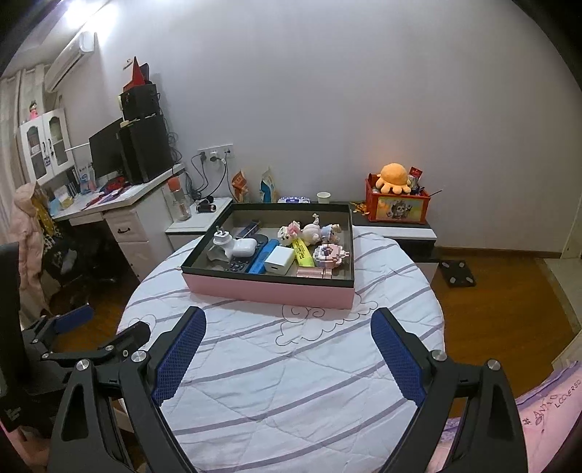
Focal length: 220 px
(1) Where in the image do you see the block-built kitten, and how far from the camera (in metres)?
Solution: Not in this picture.
(2) Please compute the straight-line distance between the point at (359, 140) and the point at (202, 165).
Solution: Roughly 0.952 m.
